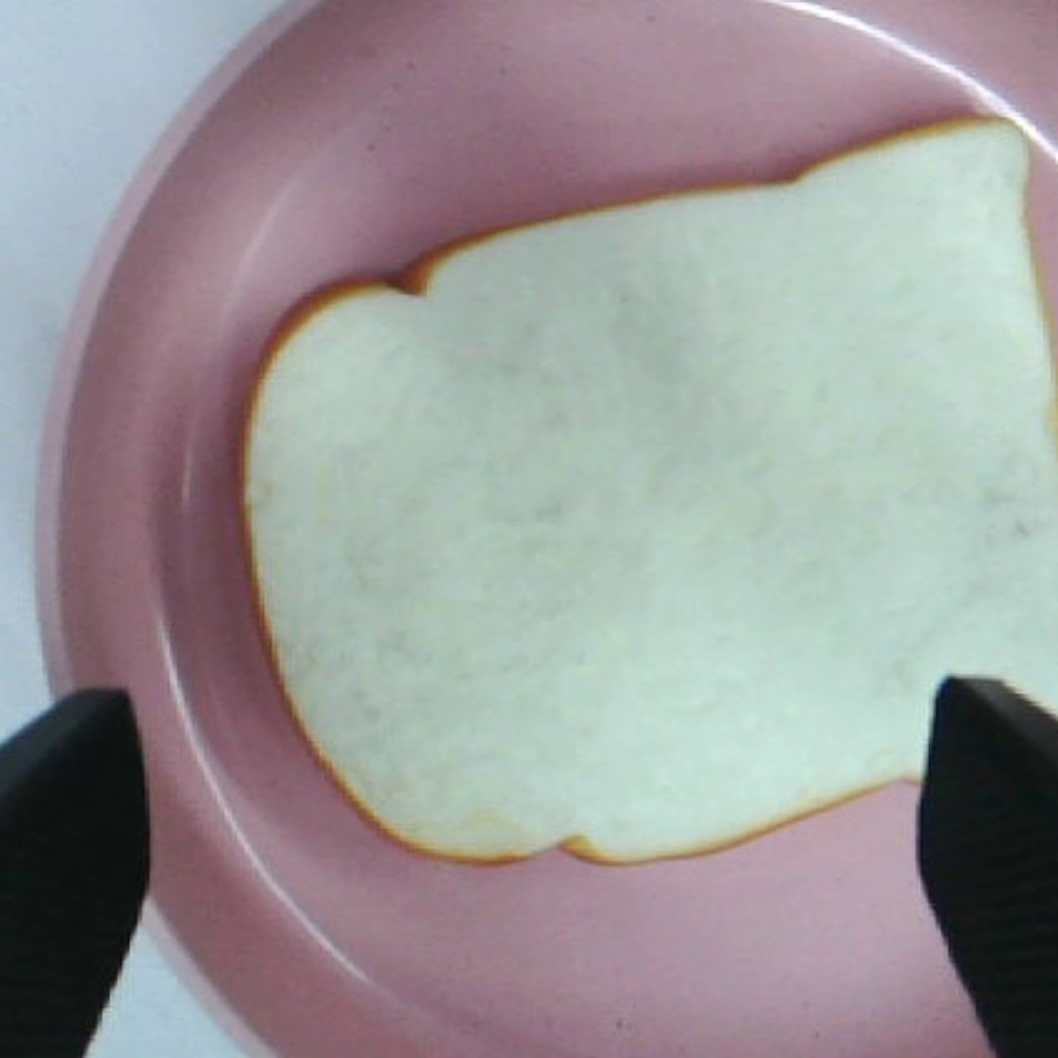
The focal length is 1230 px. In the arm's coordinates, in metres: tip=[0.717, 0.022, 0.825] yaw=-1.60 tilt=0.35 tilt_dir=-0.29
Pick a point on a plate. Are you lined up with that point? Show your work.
Plate: pixel (517, 63)
Going straight down, the gripper lands at: (482, 644)
Offset right in the image ≈ 0.005 m
Offset up in the image ≈ 0.091 m
Image right, in the arm's axes = (cos(yaw), sin(yaw)) = (cos(-1.60), sin(-1.60)) = (-0.029, -1.000)
Image up, in the arm's axes = (-sin(yaw), cos(yaw)) = (1.000, -0.029)
Move = offset right × image right + offset up × image up = 0.005 × (-0.029, -1.000) + 0.091 × (1.000, -0.029) = (0.091, -0.008) m
Target = tip + move = (0.717, 0.022) + (0.091, -0.008) = (0.808, 0.014) m
Distance to move = √(0.091² + (-0.008)²) = 0.091 m
Lined up (within 0.02 m)? 0.091 ≥ 0.02, so no
